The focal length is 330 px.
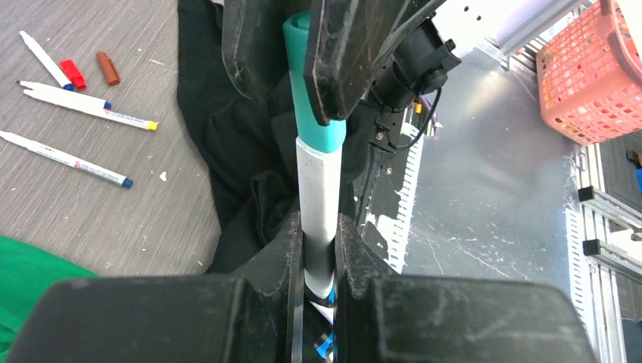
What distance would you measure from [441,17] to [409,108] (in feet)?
0.578

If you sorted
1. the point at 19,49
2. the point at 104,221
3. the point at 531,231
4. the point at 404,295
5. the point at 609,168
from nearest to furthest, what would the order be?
1. the point at 404,295
2. the point at 104,221
3. the point at 19,49
4. the point at 531,231
5. the point at 609,168

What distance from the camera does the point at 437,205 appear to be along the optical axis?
19.76 inches

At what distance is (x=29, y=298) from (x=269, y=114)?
29.8 centimetres

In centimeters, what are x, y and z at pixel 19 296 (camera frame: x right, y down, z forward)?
(-25.2, 9.5, 27.1)

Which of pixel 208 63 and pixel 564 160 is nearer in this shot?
pixel 208 63

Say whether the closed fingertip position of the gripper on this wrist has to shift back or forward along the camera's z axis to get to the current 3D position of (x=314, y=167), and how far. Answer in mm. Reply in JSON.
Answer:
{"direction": "back", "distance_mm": 58}

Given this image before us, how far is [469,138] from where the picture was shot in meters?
0.581

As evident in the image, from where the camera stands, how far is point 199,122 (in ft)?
1.278

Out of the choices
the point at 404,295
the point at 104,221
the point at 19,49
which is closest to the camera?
the point at 404,295

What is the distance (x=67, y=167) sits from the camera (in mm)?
333

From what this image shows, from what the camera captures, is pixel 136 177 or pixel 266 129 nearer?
pixel 136 177

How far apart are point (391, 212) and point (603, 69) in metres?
0.478

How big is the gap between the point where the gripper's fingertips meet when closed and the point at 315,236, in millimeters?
34

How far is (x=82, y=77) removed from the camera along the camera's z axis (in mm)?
358

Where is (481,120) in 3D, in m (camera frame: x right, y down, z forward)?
(0.302, -0.118, 0.610)

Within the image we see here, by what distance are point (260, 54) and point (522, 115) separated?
29.43 inches

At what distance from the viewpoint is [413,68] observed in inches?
16.58

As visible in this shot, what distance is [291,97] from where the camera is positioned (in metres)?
0.440

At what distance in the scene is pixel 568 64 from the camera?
0.647 metres

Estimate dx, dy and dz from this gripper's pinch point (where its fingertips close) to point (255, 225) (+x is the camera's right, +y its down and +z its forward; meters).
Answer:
(-0.065, 0.026, 0.188)

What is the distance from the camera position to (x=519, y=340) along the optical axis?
30 millimetres

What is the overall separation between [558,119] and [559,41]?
0.576ft

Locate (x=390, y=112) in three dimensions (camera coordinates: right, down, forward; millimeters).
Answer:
(108, -111, 508)

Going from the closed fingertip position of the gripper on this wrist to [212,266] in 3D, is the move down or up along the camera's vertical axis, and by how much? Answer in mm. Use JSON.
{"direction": "down", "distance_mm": 60}

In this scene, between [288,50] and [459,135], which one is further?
[459,135]

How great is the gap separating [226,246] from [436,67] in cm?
32.8
